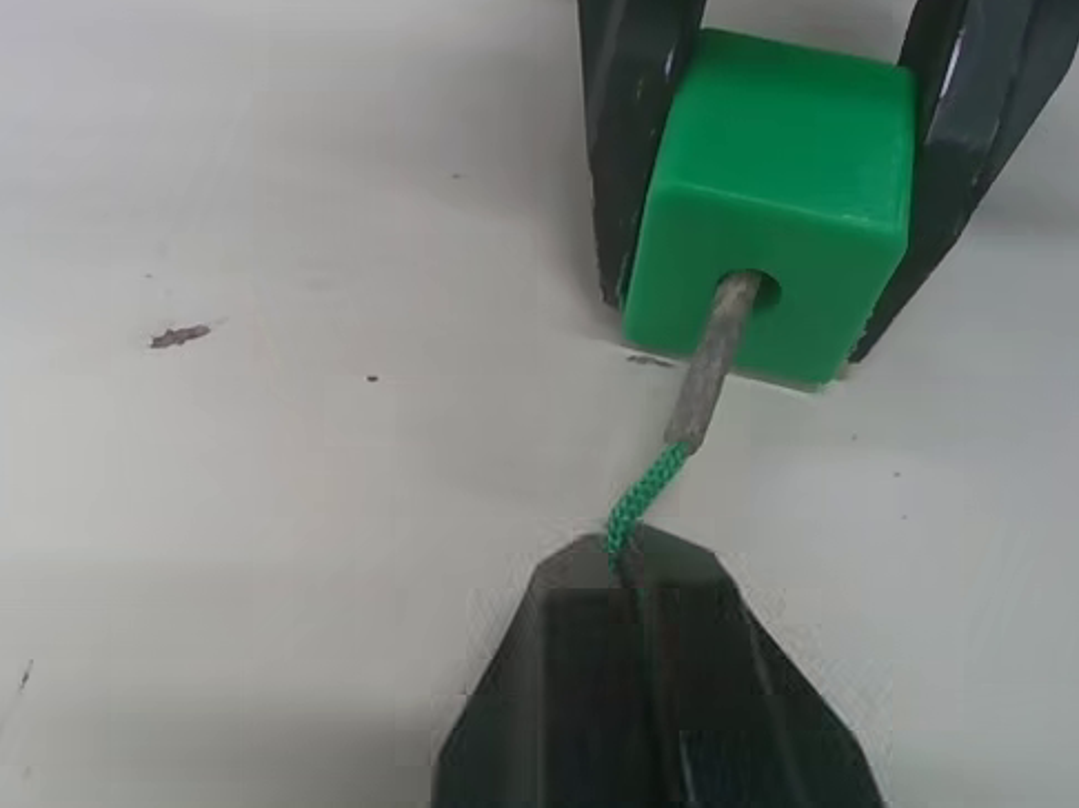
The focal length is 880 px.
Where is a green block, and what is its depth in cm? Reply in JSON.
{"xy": [782, 180], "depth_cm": 8.8}
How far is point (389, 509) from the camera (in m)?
0.10
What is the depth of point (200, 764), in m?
0.08
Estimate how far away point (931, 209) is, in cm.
9.6
